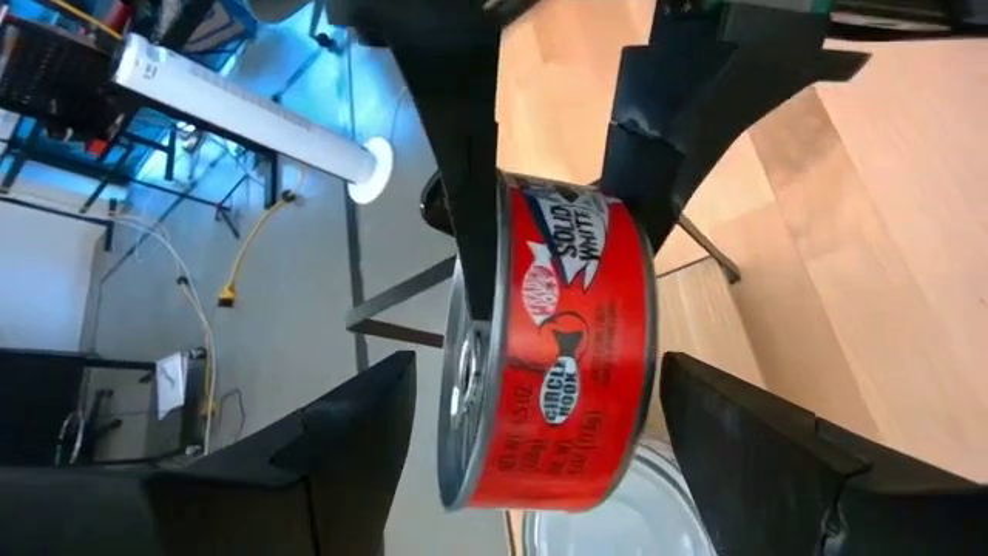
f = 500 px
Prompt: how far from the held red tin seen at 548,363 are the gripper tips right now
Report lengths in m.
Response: 0.011 m.

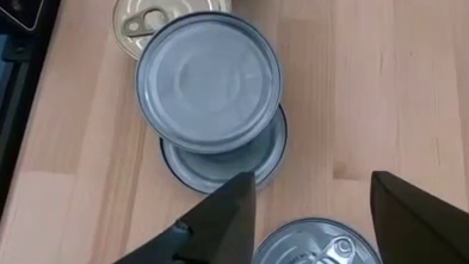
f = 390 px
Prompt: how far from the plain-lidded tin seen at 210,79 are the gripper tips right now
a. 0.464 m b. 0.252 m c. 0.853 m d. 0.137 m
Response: d

